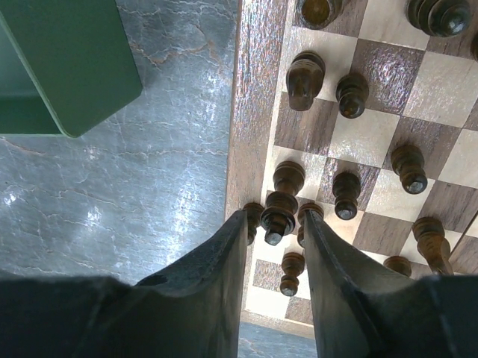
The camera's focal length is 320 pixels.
Input: The dark pawn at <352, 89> lands on which side, right or left, if the image is flipped top-to-bottom?
[A] left [B] right
Output: [B]
Input: If we cropped this photo down to only its left half, would the dark pawn still be in it?
[A] no [B] yes
Output: [A]
Input: Trimming one side off the image so that the part of the green tray at <51, 72> is cut out, which side goes, the left or right?
[A] right [B] left
Output: [B]
